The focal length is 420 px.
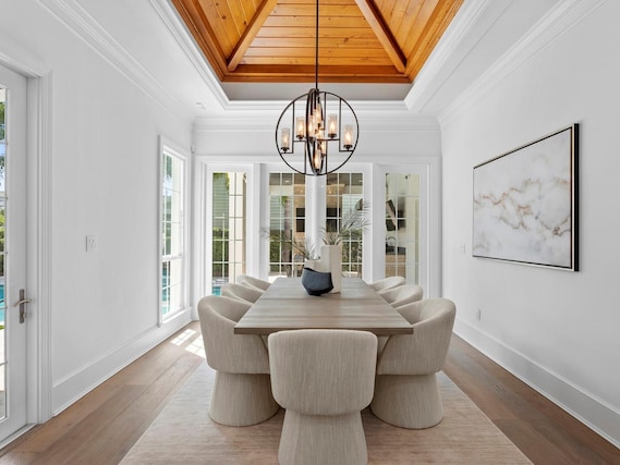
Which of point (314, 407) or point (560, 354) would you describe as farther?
point (560, 354)

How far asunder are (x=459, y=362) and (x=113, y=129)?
3.66 m

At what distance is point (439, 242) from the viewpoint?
18.2 feet

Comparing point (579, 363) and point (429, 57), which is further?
point (429, 57)

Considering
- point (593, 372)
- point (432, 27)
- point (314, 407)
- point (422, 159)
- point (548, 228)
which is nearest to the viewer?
point (314, 407)

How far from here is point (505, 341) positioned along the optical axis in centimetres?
375

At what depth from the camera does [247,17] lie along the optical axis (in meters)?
4.35

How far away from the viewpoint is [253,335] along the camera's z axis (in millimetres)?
2397

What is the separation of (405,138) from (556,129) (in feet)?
8.73

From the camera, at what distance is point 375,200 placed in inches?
222

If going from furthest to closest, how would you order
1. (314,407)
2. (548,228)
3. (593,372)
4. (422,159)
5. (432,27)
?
(422,159)
(432,27)
(548,228)
(593,372)
(314,407)

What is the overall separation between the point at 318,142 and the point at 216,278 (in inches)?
124

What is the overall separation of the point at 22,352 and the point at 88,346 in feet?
2.06

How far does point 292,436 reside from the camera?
2094mm

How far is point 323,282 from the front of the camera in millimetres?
3173

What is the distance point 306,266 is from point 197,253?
2.66 metres

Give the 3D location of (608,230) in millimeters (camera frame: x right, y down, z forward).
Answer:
(1775, -13, 2498)

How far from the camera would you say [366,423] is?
2592 millimetres

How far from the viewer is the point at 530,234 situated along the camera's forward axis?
333 centimetres

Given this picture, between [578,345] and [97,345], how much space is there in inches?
135

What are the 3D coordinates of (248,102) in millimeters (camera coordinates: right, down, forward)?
(-750, -1593, 5193)

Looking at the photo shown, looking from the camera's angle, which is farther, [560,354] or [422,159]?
[422,159]

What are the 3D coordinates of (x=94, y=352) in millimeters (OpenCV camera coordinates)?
(-1638, 910, 3216)
